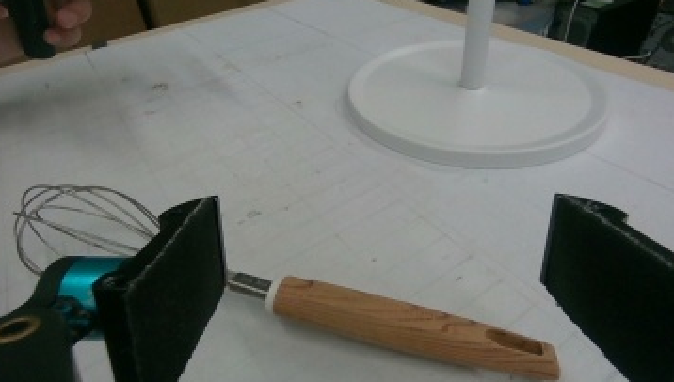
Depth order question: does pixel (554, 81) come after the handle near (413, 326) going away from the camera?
Yes.
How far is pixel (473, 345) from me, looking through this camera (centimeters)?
15.8 centimetres.
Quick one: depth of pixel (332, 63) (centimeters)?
43.0 centimetres.
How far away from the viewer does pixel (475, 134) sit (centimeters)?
28.5 centimetres.
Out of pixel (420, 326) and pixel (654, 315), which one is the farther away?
Pixel (420, 326).
